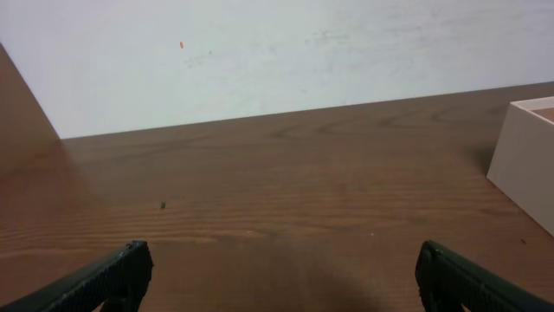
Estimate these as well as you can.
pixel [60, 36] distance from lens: 52.8 cm
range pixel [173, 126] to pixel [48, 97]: 26.8 cm
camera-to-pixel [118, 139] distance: 61.3 cm
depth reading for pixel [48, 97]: 59.7 cm
